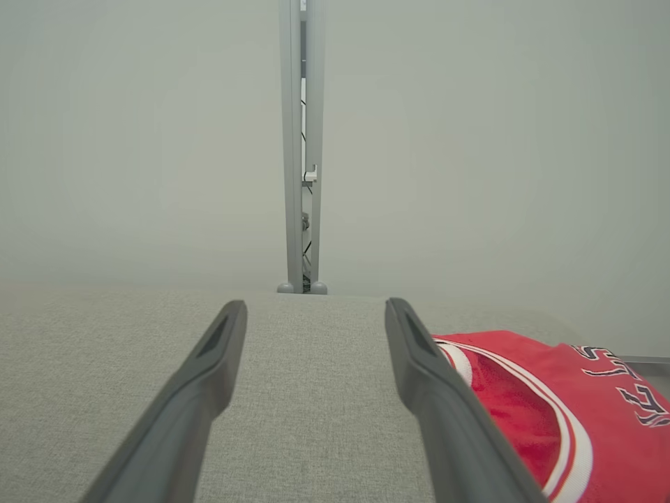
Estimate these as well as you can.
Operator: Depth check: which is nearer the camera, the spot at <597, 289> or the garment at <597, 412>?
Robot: The garment at <597, 412>
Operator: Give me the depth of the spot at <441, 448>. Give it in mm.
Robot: 65 mm
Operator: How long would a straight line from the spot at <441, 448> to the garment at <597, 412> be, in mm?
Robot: 245 mm
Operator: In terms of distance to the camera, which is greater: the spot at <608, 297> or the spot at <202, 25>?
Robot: The spot at <608, 297>
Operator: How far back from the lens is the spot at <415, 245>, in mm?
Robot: 758 mm
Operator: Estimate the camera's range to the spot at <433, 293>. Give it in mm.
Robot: 795 mm
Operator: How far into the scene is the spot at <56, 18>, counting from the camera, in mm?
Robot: 595 mm
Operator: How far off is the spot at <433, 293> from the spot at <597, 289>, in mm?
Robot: 366 mm
